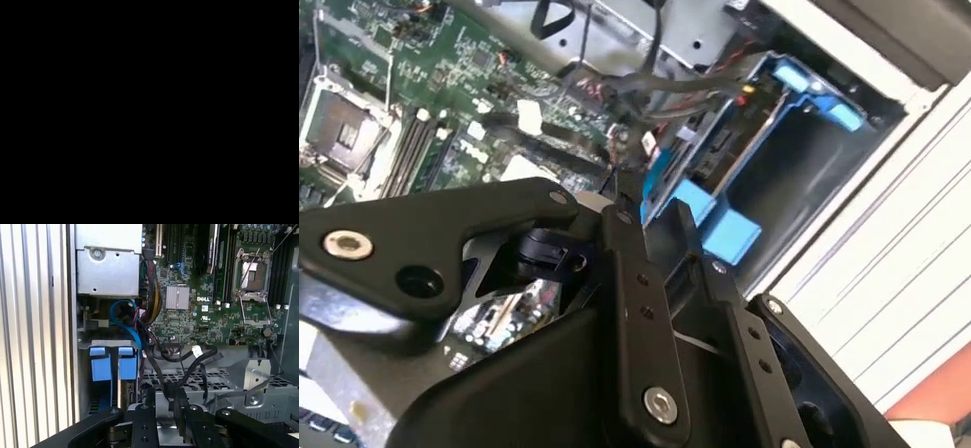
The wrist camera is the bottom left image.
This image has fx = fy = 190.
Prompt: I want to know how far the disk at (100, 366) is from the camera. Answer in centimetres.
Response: Around 21.3 cm

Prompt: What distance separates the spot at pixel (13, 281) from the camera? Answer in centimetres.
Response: Around 32.1 cm

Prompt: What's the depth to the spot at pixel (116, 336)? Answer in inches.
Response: Around 9.6 in

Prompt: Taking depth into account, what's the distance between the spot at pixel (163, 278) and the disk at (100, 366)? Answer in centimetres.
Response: Around 20.7 cm

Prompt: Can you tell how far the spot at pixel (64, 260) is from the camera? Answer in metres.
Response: Around 0.334 m

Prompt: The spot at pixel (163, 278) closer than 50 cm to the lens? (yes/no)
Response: Yes

